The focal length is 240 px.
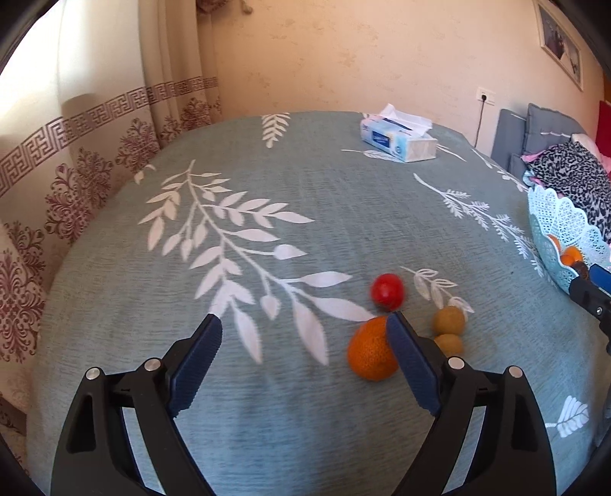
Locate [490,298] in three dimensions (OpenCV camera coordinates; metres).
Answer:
(0.172, 0.042, 0.162)

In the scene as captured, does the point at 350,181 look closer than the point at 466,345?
No

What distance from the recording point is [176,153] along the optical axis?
0.395 m

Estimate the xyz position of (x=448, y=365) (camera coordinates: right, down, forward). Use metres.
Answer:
(0.052, 0.041, 0.065)

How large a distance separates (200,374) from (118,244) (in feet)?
0.729

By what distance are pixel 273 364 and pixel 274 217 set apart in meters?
0.154

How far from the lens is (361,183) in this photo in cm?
29.5

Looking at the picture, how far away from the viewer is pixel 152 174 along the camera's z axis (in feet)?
1.110

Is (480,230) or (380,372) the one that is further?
(480,230)

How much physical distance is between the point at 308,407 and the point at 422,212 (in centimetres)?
23.7

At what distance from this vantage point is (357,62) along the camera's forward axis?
0.823 meters

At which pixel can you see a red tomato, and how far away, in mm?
[387, 291], 156 mm

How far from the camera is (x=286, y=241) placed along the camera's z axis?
8.68 inches

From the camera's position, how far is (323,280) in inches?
7.40

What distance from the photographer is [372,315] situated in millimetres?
163

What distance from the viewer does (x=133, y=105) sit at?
0.334 metres

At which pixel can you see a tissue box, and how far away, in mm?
(398, 141), 333 mm

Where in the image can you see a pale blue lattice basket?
(555, 225)

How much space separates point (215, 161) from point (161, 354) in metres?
0.324

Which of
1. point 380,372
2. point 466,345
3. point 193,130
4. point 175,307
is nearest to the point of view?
point 380,372
